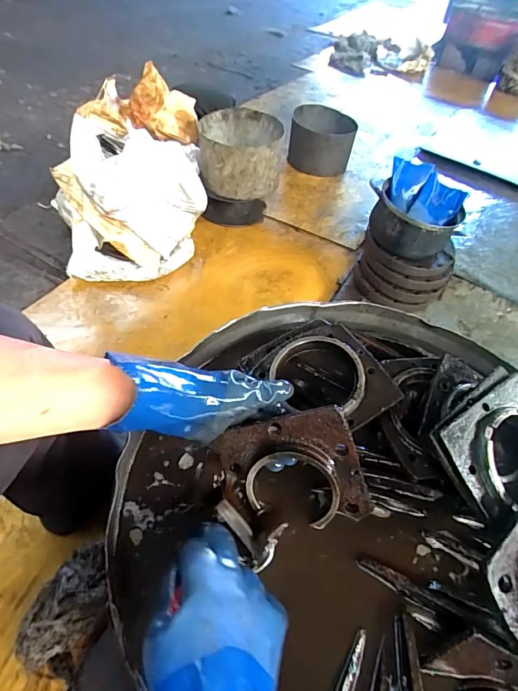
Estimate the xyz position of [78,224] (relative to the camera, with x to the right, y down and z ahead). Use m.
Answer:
(-0.551, -0.368, 1.275)

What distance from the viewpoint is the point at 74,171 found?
123.8 cm

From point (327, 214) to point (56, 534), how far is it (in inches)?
52.47

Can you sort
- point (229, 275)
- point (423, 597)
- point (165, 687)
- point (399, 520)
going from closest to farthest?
point (165, 687) → point (423, 597) → point (399, 520) → point (229, 275)

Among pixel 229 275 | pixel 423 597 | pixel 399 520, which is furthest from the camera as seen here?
pixel 229 275

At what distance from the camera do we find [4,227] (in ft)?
4.505

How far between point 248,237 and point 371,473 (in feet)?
3.668

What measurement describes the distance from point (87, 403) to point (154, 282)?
94.7 centimetres

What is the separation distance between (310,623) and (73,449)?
45.5cm

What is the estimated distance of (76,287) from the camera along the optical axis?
1.231 metres

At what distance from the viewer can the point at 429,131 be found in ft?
6.968

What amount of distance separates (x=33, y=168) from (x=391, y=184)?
1367 mm

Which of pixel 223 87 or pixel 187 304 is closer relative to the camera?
pixel 187 304

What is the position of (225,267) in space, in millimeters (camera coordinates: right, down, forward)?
(-108, -254, 1366)

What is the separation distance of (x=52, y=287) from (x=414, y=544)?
115.7 cm

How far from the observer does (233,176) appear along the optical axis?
4.502ft

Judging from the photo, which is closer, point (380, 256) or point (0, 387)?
point (0, 387)

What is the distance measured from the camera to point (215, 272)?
4.428 feet

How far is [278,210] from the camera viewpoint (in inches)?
63.30

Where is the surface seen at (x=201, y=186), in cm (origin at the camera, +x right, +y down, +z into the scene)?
(-19.5, -54.4, 142.8)

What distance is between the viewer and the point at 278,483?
508 millimetres

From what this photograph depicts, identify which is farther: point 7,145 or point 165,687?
point 7,145

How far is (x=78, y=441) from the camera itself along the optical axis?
26.73 inches
